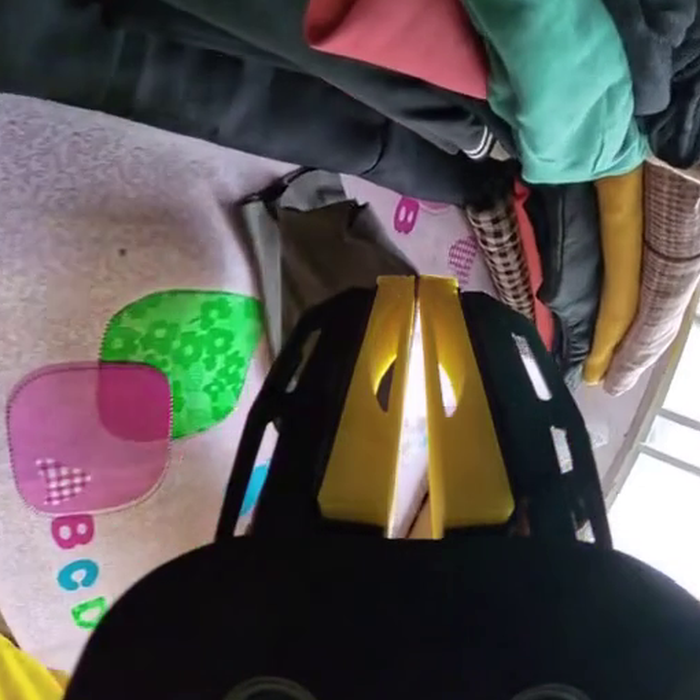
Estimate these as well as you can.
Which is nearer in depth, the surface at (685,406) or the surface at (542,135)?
the surface at (542,135)
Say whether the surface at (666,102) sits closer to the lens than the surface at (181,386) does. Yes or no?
yes
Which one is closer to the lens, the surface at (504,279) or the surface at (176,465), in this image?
the surface at (176,465)
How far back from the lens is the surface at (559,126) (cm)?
11.8cm
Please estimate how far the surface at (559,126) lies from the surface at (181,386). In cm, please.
29.5cm
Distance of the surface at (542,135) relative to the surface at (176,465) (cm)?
35.0cm
